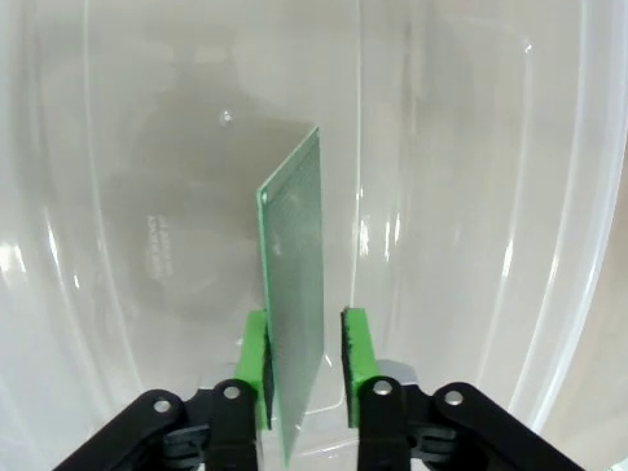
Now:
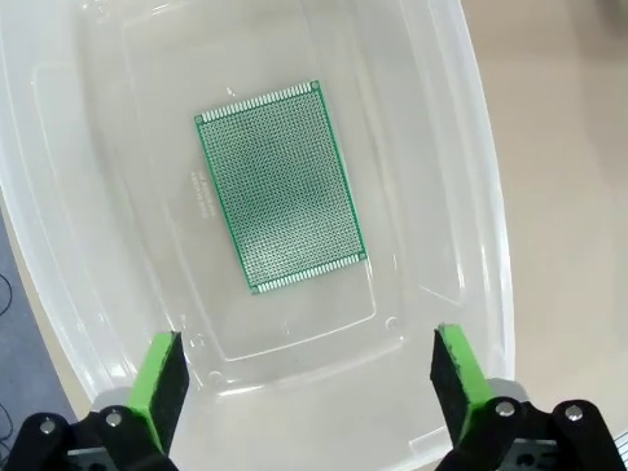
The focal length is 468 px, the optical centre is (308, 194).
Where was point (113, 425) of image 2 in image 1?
on the gripper
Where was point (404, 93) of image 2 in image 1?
[453, 167]
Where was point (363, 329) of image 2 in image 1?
[322, 420]
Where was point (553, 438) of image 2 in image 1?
on the gripper
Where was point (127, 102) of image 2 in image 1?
[74, 100]
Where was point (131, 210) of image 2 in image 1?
[57, 249]
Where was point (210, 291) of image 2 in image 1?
[147, 362]
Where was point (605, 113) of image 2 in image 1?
out of view
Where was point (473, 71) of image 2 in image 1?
[602, 228]
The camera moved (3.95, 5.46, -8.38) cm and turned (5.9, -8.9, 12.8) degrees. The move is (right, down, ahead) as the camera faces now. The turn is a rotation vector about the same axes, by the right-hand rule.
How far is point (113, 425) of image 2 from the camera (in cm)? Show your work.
In image 1: it moves with the camera, so can't triangulate
Depth ≈ 9.6 cm
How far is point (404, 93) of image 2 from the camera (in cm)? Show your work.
In image 1: (453, 167)
Lens distortion: small
Without the rotation = (453, 167) rotated by (-5.9, 8.9, -12.8) degrees = (531, 173)
Shift in x = 531 - 404 = 127 px
Pixels from centre = 531 - 308 = 223 px
Depth = (focal length · move right - pixels from centre · move ahead) / shift = (468 · 3.95 - 223 · (-8.38)) / 127 = (1848.6 - (-1868.74)) / 127 = 3717.34 / 127 = 29.3 cm
